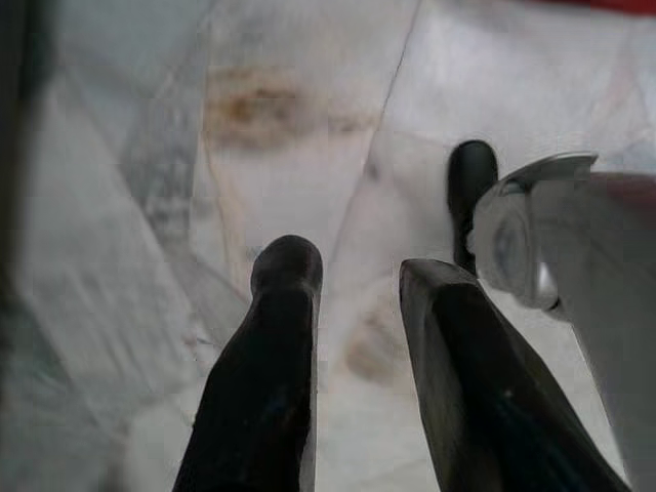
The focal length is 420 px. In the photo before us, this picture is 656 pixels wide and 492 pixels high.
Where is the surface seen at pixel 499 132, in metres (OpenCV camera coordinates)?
(0.228, -0.152, 0.562)

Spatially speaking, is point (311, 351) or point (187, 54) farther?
point (187, 54)

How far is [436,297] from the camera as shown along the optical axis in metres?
0.073

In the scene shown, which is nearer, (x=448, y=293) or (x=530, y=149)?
(x=448, y=293)

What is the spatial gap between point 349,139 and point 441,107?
0.435 ft

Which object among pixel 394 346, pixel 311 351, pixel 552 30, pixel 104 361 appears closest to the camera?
pixel 311 351

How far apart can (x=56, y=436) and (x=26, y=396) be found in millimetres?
101

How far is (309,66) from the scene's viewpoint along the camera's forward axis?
57.5 centimetres

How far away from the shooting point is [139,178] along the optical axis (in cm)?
64.2

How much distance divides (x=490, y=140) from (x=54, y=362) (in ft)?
2.809

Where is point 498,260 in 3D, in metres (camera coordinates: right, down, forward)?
(0.116, 0.011, 0.288)

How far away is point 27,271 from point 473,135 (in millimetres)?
782

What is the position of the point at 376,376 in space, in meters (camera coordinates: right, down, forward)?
(0.074, 0.211, 0.669)

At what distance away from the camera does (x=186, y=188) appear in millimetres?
636

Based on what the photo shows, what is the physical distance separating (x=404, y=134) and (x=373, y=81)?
83 mm

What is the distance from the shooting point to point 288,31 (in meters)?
0.568

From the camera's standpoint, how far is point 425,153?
0.580m

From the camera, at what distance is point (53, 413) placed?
82.4cm

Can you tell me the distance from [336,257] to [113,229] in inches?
14.40

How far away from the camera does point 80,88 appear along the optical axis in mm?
620

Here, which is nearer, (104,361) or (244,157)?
(244,157)

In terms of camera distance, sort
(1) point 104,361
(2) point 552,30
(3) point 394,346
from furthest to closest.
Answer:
(1) point 104,361
(3) point 394,346
(2) point 552,30

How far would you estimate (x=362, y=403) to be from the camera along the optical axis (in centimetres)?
68.5
